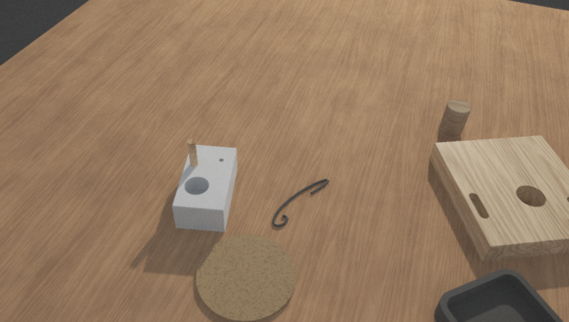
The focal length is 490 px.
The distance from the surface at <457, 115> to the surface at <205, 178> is 31 centimeters.
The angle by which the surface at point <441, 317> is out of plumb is 0 deg.
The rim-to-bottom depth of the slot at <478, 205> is 1 centimeter.
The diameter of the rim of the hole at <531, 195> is 3 centimeters.
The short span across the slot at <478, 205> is 1 centimeter.
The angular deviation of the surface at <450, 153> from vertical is 90 deg.
